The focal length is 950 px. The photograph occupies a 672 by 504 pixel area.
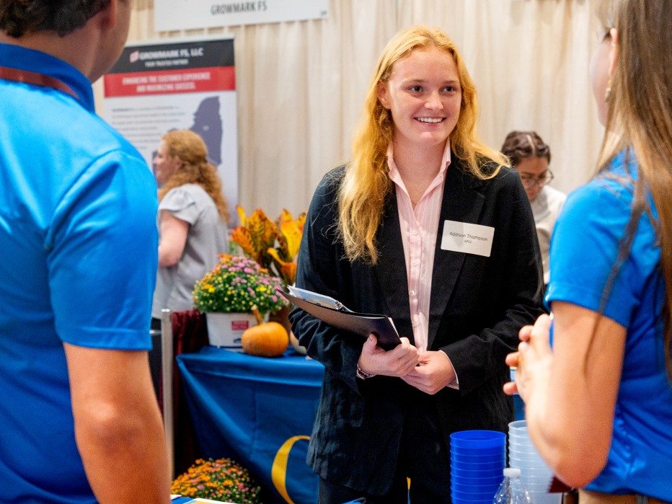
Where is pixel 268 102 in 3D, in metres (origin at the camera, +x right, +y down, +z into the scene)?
(-0.44, -0.98, 6.29)

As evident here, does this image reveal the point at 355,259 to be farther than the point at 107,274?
Yes

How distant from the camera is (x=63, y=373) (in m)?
1.06

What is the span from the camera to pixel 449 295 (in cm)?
221

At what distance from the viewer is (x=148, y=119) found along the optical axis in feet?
21.4

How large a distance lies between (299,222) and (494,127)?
5.95ft

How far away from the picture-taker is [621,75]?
3.90ft

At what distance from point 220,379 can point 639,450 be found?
3100mm

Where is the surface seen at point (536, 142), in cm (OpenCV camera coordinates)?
(97, -53, 453)

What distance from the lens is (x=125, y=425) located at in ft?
3.36

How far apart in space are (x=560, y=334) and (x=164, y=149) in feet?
13.8

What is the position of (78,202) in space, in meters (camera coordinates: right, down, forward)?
(-0.27, -0.05, 1.02)

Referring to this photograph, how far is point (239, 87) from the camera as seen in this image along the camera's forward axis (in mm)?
6385

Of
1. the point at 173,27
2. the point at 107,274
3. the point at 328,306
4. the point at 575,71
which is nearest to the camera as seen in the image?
the point at 107,274

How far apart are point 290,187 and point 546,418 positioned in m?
5.15

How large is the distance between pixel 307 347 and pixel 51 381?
4.25 ft

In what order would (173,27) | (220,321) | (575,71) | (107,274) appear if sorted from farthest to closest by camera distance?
(173,27)
(575,71)
(220,321)
(107,274)

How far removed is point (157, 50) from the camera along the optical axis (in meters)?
6.37

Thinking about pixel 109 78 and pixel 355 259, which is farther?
pixel 109 78

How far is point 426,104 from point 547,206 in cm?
250

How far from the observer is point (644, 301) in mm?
1128

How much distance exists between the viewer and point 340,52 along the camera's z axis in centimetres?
600

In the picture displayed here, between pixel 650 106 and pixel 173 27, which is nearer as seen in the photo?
pixel 650 106
